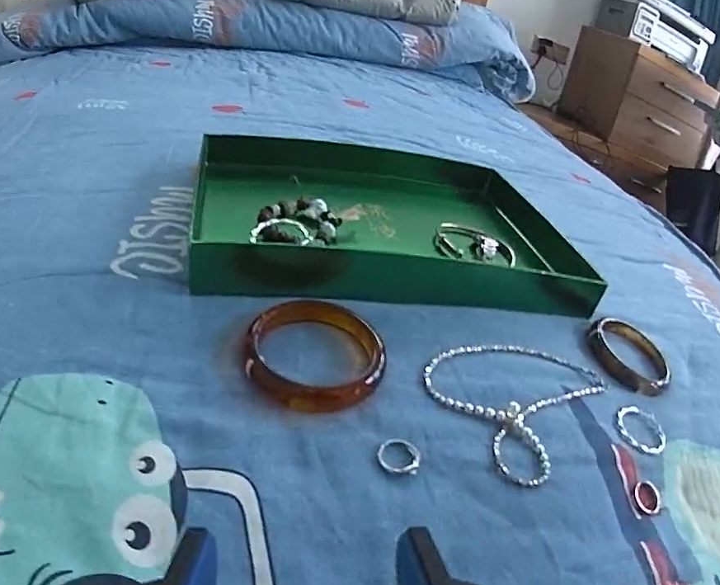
**Question:** Is the separation between pixel [498, 393] and the camera under 20 inches?
**Answer:** Yep.

**Question:** Now determine: pixel [237, 6] or pixel [472, 520], which is farther from the camera? Reply in plain English.
**Answer:** Pixel [237, 6] is the farther one.

**Question:** Can you estimate how far pixel [223, 405] is from pixel [237, 6]? Reply in plain English.
**Answer:** Around 49.4 inches, point to point.

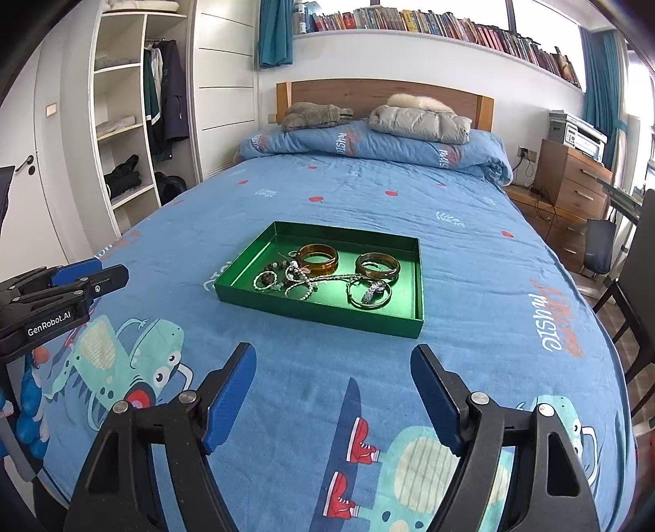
**Question:** Is the separation between pixel [290, 151] and the camera under 30 inches?
**Answer:** Nope.

**Question:** Now determine: pixel [169, 382] or pixel [518, 117], which is farther from the camera? Reply in plain English.
**Answer:** Pixel [518, 117] is the farther one.

**Question:** Can you estimate how far pixel [132, 226] is from pixel [470, 386]? Reply in plain English.
**Answer:** Around 77.7 inches, point to point.

